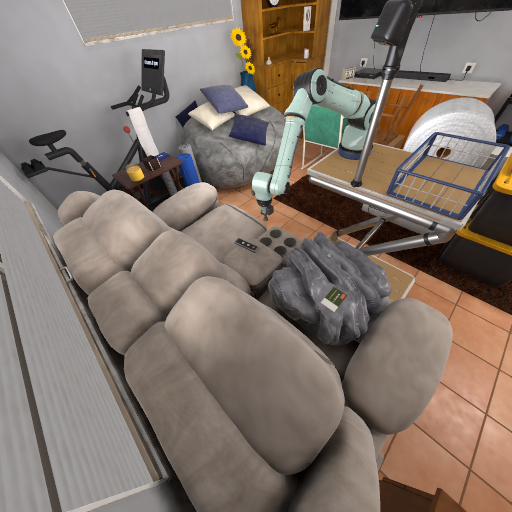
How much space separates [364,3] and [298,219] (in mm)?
2259

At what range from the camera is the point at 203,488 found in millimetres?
433

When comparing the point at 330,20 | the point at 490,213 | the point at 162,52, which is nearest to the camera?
the point at 490,213

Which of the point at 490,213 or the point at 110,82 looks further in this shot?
the point at 110,82

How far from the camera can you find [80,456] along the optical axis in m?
0.379

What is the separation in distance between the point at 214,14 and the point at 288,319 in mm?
3448

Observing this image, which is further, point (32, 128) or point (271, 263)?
point (32, 128)

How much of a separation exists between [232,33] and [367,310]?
10.858 feet

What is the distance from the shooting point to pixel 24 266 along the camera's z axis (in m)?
0.714

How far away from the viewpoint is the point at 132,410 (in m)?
0.605

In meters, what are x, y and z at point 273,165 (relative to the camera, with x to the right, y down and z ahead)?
(0.226, -1.167, 2.785)

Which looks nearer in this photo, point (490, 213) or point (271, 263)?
point (271, 263)

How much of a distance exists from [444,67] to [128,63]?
332.1 centimetres

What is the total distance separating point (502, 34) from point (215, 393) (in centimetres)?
364.3

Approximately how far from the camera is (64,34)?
179.3 cm

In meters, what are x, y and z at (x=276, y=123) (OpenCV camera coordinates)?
(0.259, -1.676, 2.732)

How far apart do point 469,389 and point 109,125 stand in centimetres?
368.5

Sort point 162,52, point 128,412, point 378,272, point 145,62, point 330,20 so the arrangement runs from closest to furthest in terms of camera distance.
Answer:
point 128,412 < point 378,272 < point 162,52 < point 145,62 < point 330,20

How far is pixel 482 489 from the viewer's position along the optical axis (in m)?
1.010

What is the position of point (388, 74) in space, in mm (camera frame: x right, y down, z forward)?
(425, -582, 693)

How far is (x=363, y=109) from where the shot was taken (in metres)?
0.977

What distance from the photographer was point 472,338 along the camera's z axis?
1431mm

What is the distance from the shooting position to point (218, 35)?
2.599 metres
